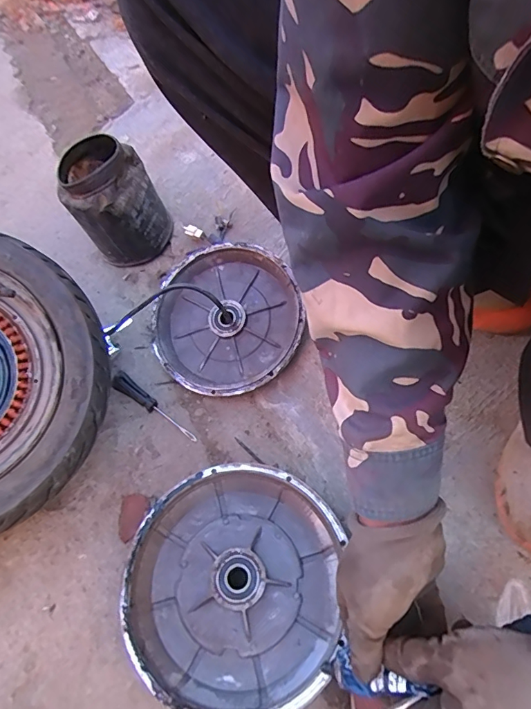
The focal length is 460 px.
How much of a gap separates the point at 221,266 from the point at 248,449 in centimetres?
26.7

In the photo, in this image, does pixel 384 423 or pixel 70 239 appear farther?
pixel 70 239

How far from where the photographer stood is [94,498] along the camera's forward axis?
0.548m

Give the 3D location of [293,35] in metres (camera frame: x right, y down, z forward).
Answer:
(0.016, -0.178, 0.251)

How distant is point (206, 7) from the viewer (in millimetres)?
298

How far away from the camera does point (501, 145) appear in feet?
0.698

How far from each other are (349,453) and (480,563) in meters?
0.213

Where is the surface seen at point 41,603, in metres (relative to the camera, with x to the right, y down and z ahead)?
(-0.234, 0.259, 0.476)

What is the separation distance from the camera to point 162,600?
44.2cm

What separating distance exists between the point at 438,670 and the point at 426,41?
38.7 centimetres

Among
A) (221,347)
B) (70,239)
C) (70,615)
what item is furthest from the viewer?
(70,239)

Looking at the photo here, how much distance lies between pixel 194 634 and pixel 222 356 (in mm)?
329

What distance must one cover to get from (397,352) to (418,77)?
0.517 ft

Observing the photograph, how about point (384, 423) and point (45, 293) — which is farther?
point (45, 293)

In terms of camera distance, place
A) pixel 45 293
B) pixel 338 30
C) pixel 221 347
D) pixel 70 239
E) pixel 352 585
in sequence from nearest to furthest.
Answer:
1. pixel 338 30
2. pixel 352 585
3. pixel 45 293
4. pixel 221 347
5. pixel 70 239

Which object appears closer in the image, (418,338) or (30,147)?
(418,338)

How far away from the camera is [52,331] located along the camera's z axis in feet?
1.725

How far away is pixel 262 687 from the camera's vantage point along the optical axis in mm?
400

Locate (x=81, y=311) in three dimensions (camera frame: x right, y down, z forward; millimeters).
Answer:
(-216, -50, 528)

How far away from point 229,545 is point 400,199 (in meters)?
0.360

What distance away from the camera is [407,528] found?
33.6 cm

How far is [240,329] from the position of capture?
632mm

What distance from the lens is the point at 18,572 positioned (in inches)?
19.50
